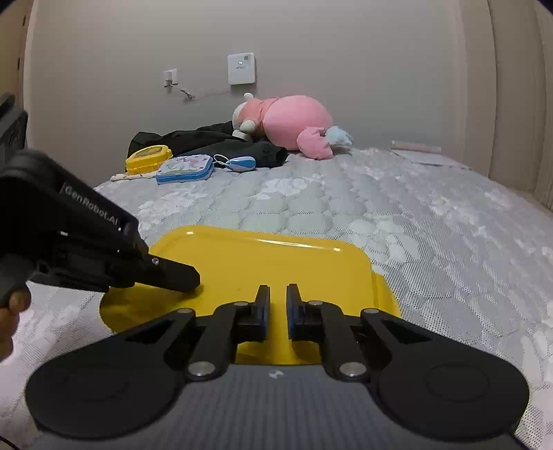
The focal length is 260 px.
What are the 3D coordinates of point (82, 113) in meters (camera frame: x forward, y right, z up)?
(1.198, -1.280, 0.796)

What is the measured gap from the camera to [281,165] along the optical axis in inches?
29.78

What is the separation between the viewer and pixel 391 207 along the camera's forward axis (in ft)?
1.508

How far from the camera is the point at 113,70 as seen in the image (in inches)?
42.02

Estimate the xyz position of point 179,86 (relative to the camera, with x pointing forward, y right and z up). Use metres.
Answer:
(1.115, -0.504, 0.770)

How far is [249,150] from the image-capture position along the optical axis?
0.724 m

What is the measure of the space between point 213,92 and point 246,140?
1.416 ft

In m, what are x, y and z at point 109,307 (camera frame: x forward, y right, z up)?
(0.135, -0.107, -0.047)

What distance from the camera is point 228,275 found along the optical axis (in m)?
0.174

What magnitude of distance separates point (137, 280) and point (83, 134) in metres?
1.784

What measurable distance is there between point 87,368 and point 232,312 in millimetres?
55

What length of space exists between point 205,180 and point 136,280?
52.6cm

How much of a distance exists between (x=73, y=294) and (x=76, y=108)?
170.5 cm

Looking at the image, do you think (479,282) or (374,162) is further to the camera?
(374,162)

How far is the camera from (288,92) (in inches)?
42.90

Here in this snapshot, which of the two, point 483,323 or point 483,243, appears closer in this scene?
point 483,323

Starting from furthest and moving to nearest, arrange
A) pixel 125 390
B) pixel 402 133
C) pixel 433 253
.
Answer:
pixel 402 133, pixel 433 253, pixel 125 390

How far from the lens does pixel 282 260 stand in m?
0.187

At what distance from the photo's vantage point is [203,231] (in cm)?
22.2

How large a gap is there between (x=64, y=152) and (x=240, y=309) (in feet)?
6.772

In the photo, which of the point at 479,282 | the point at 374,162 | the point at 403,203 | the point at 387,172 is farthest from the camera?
the point at 374,162

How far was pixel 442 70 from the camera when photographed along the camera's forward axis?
2.958 feet

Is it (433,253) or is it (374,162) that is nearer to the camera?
(433,253)
